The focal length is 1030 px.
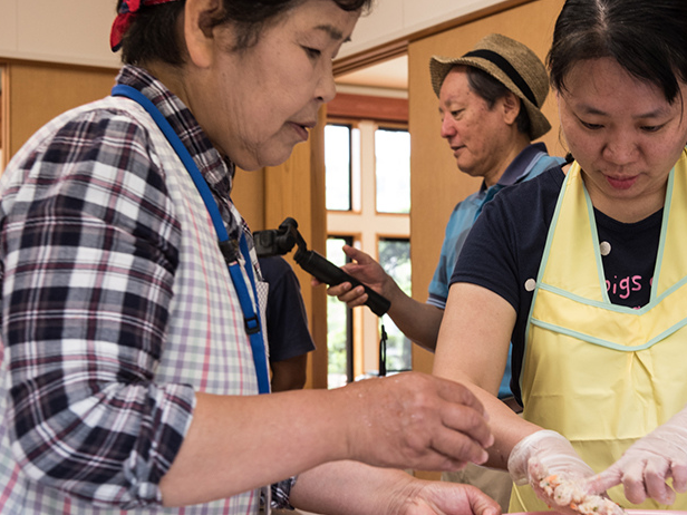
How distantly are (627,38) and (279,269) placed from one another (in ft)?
7.18

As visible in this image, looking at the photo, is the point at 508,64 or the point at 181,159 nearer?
the point at 181,159

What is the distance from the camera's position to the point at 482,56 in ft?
9.40

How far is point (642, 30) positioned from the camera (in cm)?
137

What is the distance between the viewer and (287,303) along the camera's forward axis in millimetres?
3427

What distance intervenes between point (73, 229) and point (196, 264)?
0.51ft

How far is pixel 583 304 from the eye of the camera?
4.92ft

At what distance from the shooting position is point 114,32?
1.15 metres

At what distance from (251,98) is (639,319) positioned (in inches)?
27.4

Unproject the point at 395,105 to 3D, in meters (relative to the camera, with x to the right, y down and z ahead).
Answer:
(0.51, -1.50, 10.09)

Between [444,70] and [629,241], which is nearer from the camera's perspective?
[629,241]

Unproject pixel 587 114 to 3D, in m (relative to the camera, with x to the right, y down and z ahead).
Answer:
(0.35, -0.20, 1.45)

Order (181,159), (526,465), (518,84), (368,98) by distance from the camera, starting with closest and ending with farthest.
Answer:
(181,159) < (526,465) < (518,84) < (368,98)

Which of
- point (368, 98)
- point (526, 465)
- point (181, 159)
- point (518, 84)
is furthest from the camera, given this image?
point (368, 98)

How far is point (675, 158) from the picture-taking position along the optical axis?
1.46m

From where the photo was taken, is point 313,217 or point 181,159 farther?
point 313,217

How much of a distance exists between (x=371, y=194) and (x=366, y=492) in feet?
29.4

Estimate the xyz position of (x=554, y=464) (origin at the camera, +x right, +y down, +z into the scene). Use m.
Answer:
(0.27, 0.26, 1.28)

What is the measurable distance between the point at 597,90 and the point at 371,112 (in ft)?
28.3

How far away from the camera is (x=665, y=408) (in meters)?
1.43

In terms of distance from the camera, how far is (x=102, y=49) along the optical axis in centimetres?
499

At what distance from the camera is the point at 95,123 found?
3.05 feet

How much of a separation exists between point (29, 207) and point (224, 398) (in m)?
0.22
